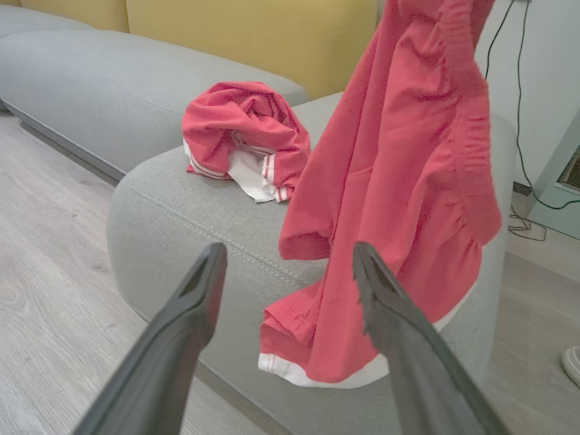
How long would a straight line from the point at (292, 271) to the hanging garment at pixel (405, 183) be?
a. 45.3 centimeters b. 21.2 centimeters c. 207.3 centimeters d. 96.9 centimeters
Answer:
b
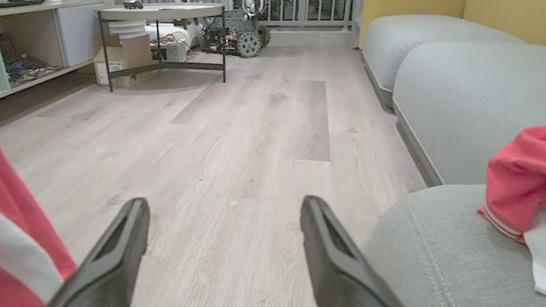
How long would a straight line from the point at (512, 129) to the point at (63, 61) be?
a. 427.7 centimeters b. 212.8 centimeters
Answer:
b
